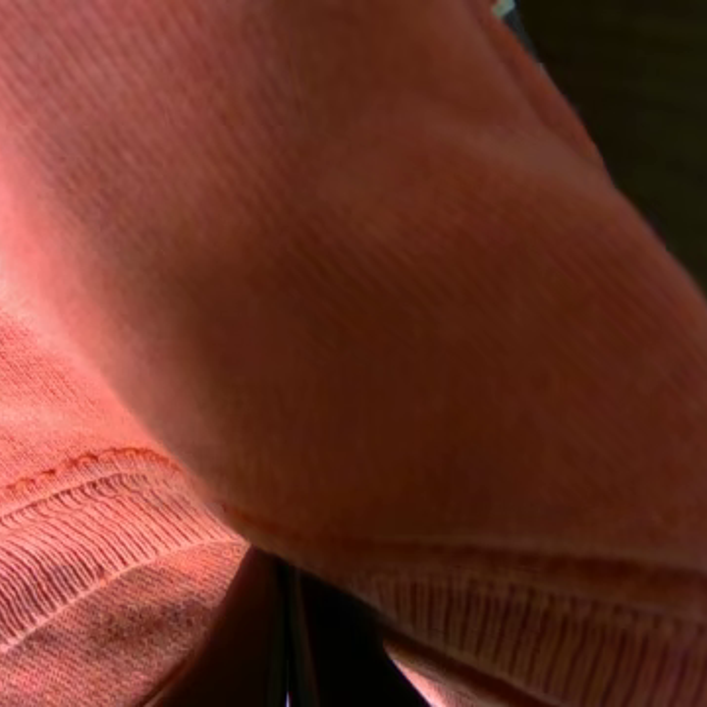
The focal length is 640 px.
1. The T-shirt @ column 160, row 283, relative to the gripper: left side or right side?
Left for the T-shirt @ column 160, row 283.
